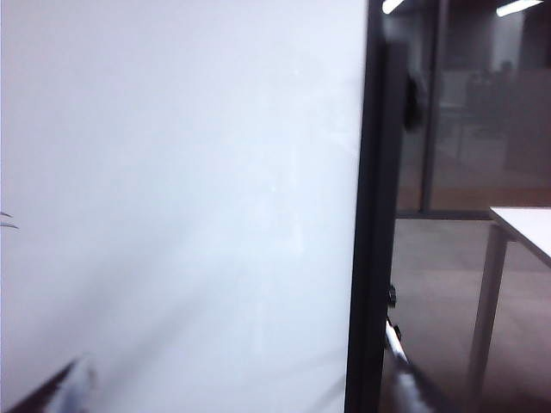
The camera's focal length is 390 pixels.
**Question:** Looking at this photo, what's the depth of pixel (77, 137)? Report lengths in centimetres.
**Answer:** 39.0 cm.

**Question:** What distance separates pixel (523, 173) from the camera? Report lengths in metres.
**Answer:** 2.983 m.

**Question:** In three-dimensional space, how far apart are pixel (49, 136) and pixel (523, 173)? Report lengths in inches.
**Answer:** 130.9 in.

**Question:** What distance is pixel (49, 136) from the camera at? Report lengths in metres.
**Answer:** 0.390 m.

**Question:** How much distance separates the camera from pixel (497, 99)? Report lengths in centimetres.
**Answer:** 285.3 cm.

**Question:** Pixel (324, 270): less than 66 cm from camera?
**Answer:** Yes.

